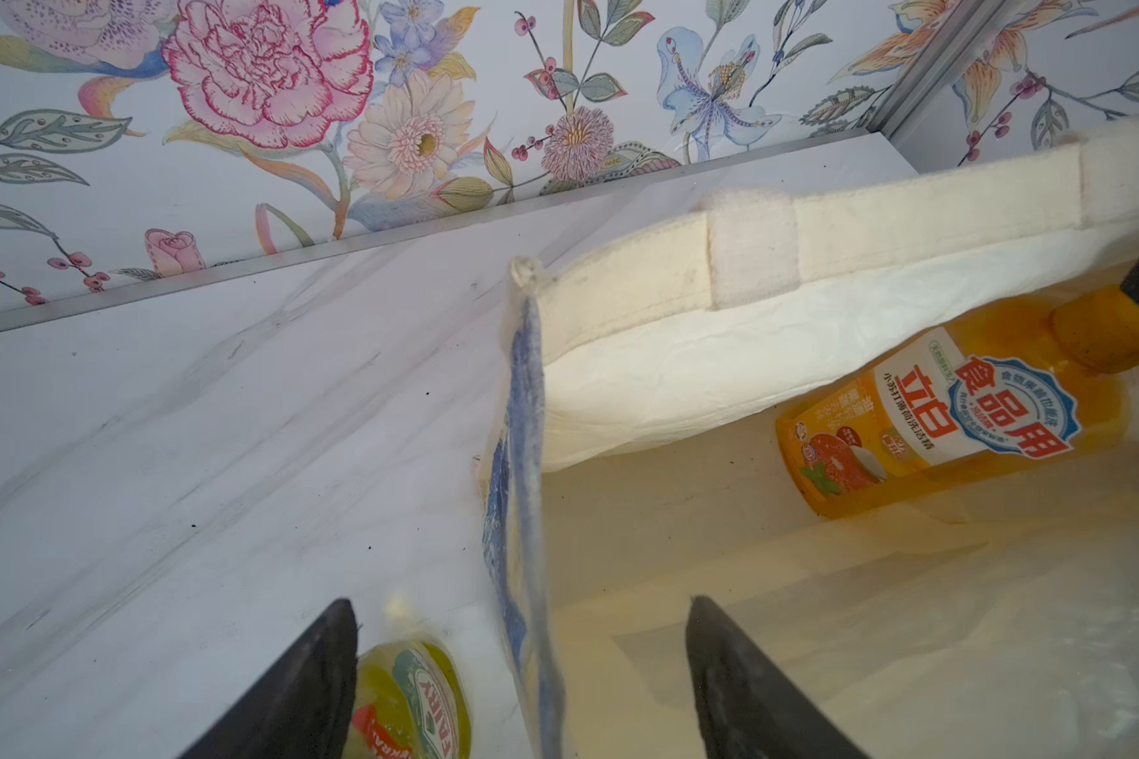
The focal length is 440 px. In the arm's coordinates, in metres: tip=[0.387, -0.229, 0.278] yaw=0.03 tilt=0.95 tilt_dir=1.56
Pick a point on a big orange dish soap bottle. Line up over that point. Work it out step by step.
Big orange dish soap bottle: at (1002, 394)
Going straight down, the gripper lands at: (524, 624)
Gap right in the image ≈ 0.246 m
Gap up in the image ≈ 0.095 m
Image right, in the arm's axes = (cos(yaw), sin(yaw)) = (cos(0.03), sin(0.03)) = (1.000, 0.030)
Image up, in the arm's axes = (-sin(yaw), cos(yaw)) = (-0.030, 1.000)
Move = gap right * image right + gap up * image up = 0.246 * (1.000, 0.030) + 0.095 * (-0.030, 1.000) = (0.243, 0.102) m
New position = tip + move = (0.387, -0.229) + (0.243, 0.102) = (0.630, -0.127) m
Distance to move = sqrt(0.243^2 + 0.102^2) = 0.264 m
Already lined up (within 0.02 m)? 0.264 >= 0.02, so no
